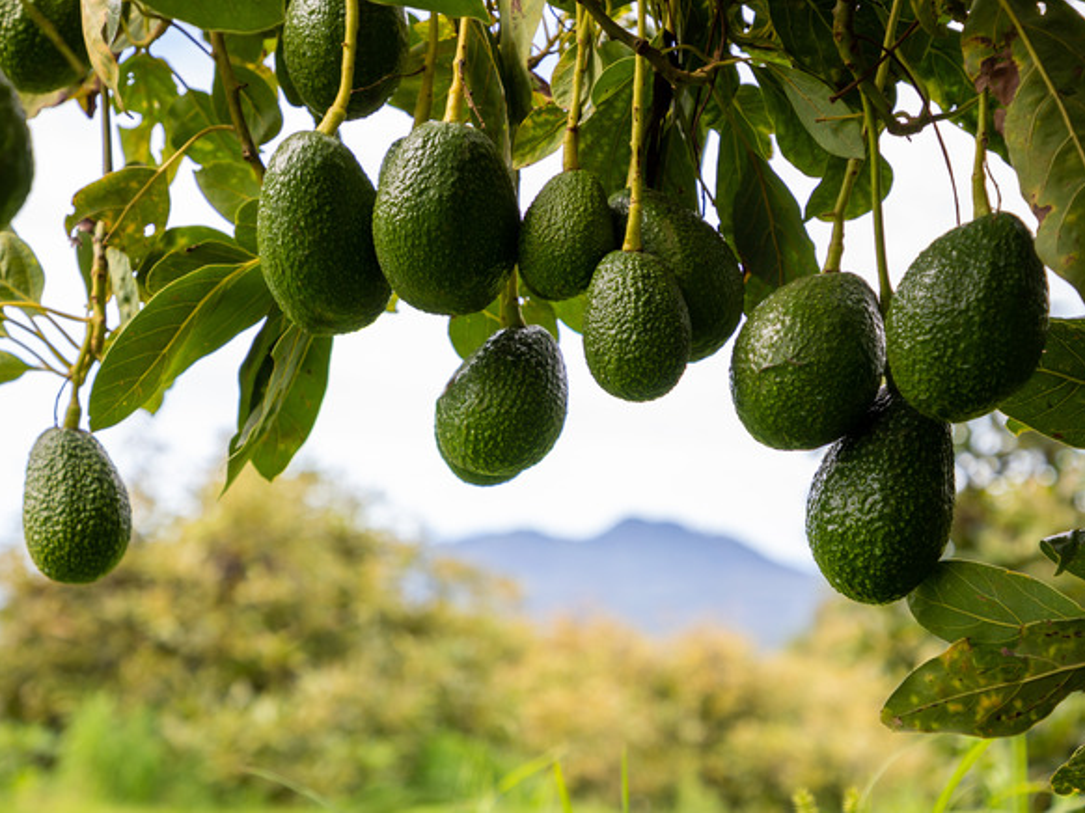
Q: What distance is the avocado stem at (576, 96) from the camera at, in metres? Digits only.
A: 0.693
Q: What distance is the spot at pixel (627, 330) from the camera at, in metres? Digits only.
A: 0.649
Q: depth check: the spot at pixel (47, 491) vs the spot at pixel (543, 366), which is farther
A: spot at pixel (47, 491)
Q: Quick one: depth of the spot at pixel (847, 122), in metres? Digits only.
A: 0.713
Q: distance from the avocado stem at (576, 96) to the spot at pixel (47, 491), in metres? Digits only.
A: 0.426
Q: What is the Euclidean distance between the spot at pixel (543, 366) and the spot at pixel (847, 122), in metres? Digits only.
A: 0.211
